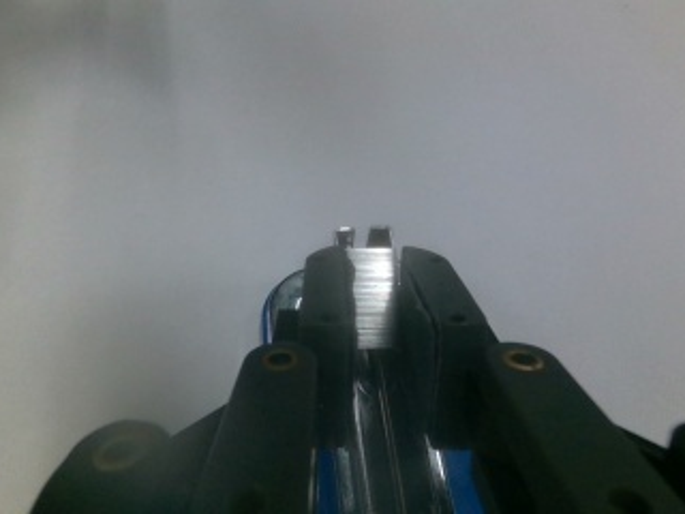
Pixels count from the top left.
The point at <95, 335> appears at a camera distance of 14.4 centimeters.
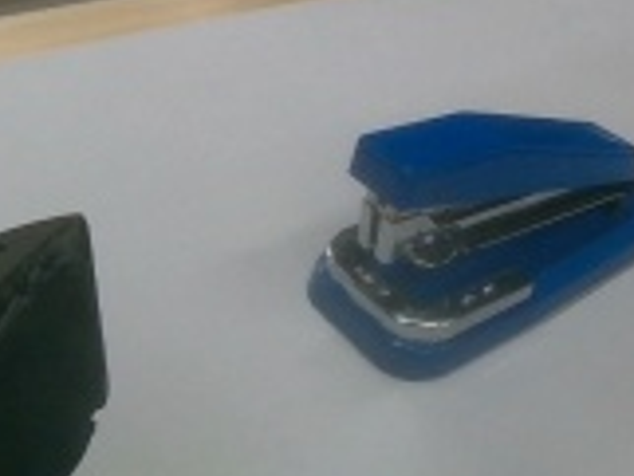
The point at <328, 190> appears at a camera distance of 32.0 centimeters.
